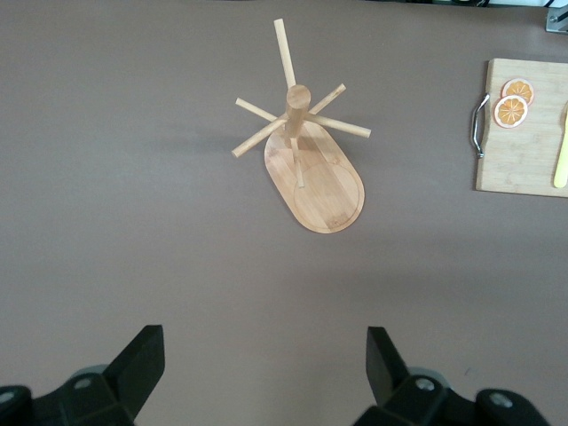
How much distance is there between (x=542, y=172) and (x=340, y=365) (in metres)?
0.52

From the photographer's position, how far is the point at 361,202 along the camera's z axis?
63.0 centimetres

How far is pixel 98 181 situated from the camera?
0.62 m

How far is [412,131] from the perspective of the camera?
0.63 metres

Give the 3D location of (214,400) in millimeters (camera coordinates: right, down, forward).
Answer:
(-139, 353, 655)

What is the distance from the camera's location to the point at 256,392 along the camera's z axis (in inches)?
25.82

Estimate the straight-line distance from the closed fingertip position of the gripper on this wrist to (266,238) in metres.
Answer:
0.47

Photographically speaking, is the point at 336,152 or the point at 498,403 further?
the point at 336,152

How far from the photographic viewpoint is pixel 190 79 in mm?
619

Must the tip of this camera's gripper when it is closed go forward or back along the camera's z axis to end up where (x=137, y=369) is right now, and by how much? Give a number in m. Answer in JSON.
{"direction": "back", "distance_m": 0.039}

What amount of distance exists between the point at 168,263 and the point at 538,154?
0.71m

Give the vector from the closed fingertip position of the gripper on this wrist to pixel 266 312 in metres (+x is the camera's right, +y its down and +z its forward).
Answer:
(-0.027, 0.118, 0.482)

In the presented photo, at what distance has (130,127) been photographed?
621 mm

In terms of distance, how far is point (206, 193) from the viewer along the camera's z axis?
63.1 cm

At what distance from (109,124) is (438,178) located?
2.011 ft

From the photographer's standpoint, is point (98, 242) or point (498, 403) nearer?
point (498, 403)

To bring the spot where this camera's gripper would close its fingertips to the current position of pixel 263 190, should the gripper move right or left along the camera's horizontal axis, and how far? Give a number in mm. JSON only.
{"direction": "left", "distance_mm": 33}

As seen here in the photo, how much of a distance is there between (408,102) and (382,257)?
291 mm

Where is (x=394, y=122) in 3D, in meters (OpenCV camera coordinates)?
(0.198, -0.175, 0.632)

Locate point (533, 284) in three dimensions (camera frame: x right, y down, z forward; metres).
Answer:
(0.476, 0.130, 0.656)

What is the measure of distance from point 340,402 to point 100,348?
1.535 ft

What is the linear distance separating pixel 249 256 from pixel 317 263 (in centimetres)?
12.6

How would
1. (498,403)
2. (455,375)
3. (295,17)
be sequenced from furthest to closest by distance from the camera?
(455,375) → (295,17) → (498,403)

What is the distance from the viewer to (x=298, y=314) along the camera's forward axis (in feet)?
2.13

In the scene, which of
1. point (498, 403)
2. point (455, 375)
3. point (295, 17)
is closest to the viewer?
point (498, 403)

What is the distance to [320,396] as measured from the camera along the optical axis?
65.9 cm

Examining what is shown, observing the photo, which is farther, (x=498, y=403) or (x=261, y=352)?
(x=261, y=352)
